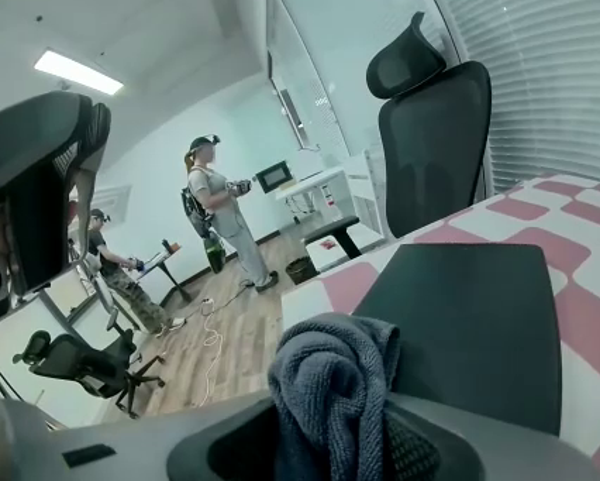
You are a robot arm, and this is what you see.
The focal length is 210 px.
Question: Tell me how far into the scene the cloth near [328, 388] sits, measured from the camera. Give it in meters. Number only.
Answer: 0.07

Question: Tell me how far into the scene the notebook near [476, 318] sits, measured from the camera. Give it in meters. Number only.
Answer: 0.11

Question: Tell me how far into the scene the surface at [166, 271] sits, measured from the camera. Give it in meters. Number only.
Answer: 2.94

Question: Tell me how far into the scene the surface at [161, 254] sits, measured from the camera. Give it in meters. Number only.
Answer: 2.76

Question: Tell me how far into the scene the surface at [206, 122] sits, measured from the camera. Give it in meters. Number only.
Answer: 3.21

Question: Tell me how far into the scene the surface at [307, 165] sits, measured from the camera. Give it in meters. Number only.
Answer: 2.02

